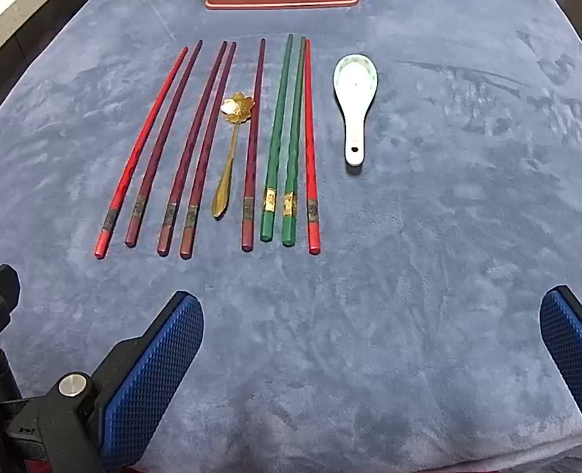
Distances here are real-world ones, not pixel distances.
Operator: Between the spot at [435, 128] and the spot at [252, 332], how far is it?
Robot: ~0.217 metres.
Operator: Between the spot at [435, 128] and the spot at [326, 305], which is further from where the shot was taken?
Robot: The spot at [435, 128].
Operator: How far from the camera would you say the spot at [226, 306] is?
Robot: ~0.262 metres.
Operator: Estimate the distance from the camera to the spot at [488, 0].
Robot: ~0.434 metres.
